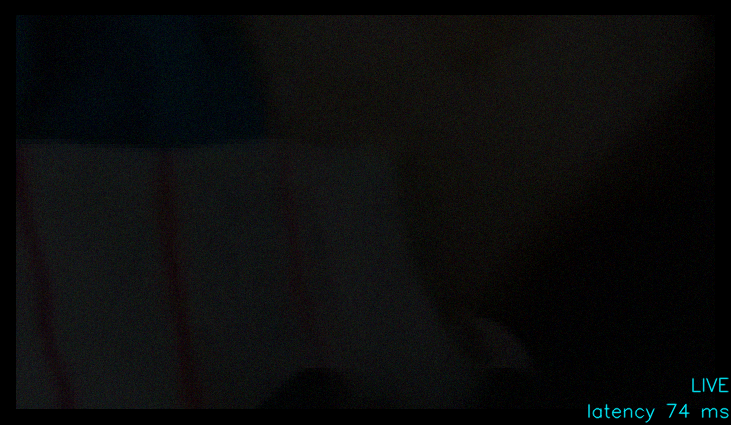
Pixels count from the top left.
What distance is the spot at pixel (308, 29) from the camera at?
roughly 115 millimetres
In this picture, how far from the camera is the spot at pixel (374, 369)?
roughly 108 millimetres
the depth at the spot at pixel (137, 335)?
roughly 114 millimetres
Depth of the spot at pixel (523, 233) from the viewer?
roughly 119 millimetres
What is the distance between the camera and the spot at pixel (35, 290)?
roughly 112 millimetres
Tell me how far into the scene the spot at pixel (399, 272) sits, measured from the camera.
roughly 112 millimetres
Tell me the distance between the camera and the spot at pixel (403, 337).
roughly 109 millimetres
